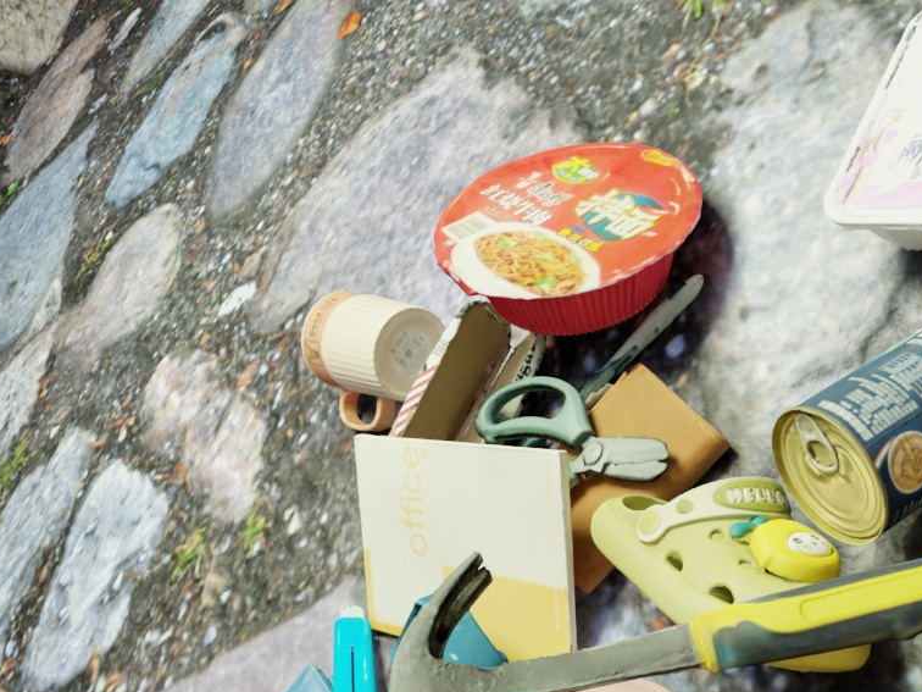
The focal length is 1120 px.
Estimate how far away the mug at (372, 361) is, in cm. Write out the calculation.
Edge pixels: (417, 306), (348, 427)
Real size ≈ 11.7 cm
Size in pixels = √((417 − 348)² + (427 − 306)²) = 139 px
Depth = focal length × real size / size in pixels = 1120 × 11.7 / 139 = 94.3 cm
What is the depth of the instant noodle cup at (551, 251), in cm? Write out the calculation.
Edge pixels: (434, 231), (691, 231)
Real size ≈ 18.5 cm
Size in pixels = 691 − 434 = 257 px
Depth = focal length × real size / size in pixels = 1120 × 18.5 / 257 = 80.6 cm
